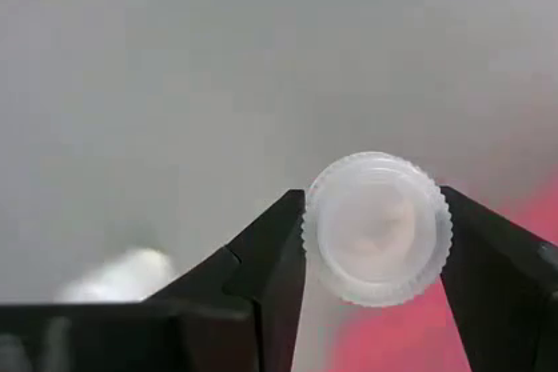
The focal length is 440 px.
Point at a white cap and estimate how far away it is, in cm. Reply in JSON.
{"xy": [375, 218], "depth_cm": 8.4}
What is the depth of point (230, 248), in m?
0.073
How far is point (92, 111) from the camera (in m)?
0.287
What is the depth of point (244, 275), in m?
0.064
